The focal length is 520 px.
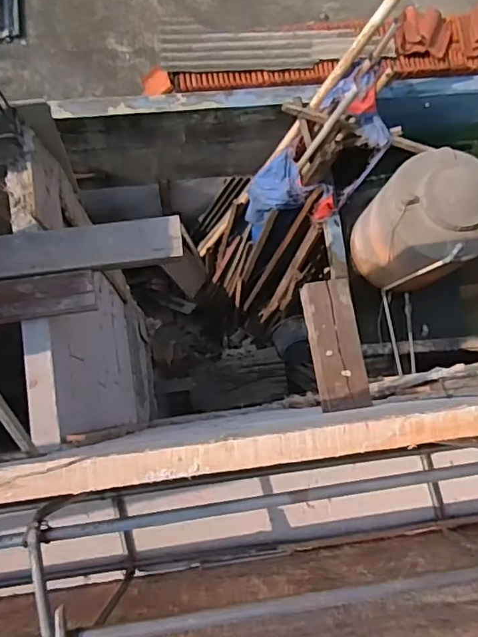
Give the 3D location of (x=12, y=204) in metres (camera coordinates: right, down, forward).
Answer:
(-0.659, -0.333, 1.501)

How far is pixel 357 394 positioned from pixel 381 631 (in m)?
1.141

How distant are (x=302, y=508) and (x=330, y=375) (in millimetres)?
1020

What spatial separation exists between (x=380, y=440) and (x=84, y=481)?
0.495ft

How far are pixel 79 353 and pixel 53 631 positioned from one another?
1603 mm

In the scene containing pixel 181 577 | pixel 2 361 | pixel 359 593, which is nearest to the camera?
pixel 359 593

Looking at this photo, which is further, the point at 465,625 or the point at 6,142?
the point at 6,142

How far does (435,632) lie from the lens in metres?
0.266

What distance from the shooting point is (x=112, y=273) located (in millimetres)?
2877

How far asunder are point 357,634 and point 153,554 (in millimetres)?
169

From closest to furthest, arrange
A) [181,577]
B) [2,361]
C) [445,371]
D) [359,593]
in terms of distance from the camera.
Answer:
[359,593] < [181,577] < [2,361] < [445,371]

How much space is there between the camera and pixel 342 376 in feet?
4.588

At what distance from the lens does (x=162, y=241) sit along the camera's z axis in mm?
1423

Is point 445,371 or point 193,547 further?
point 445,371

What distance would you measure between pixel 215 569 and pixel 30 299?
1199 mm

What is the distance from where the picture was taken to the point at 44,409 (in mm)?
1375

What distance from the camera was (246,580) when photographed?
36.1cm

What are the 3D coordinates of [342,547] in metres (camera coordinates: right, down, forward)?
(0.078, 0.173, 0.401)

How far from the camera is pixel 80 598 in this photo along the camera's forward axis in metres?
0.375

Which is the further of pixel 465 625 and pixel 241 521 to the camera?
pixel 241 521

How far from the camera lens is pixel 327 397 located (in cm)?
140.9

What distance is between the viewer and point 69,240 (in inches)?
56.31

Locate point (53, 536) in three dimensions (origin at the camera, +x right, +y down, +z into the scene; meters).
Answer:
(-0.093, 0.109, 0.260)
